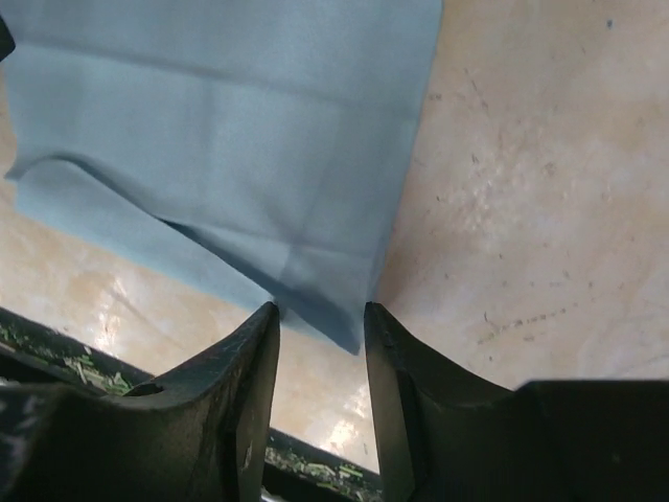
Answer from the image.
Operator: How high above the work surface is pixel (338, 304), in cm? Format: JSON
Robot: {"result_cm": 0.0}
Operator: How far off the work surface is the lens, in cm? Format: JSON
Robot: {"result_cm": 13.3}
